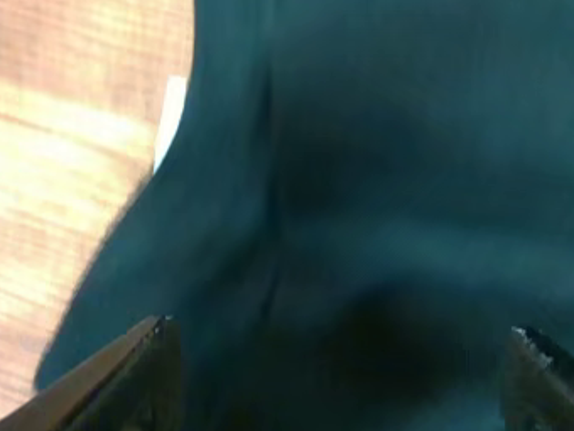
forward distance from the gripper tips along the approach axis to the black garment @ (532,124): 0.077 m
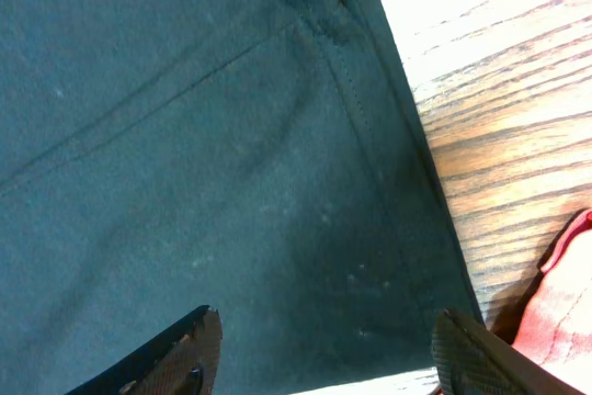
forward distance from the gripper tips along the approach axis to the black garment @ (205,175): 0.071 m
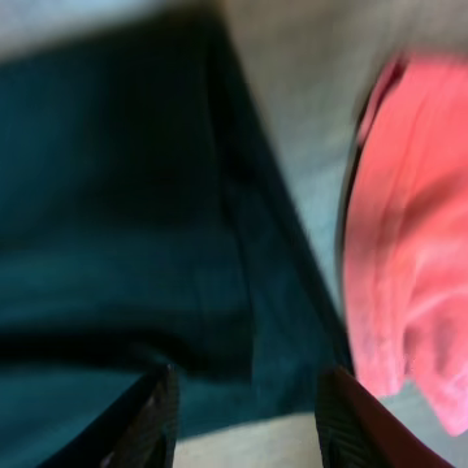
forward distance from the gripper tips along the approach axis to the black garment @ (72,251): 0.066 m
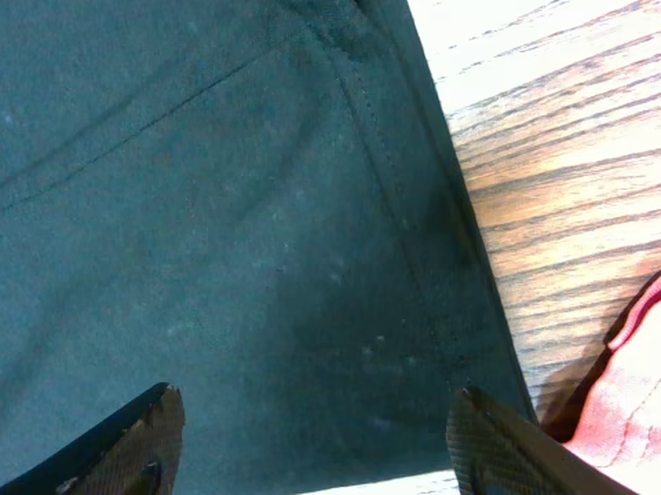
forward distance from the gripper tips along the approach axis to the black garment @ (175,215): 0.073 m
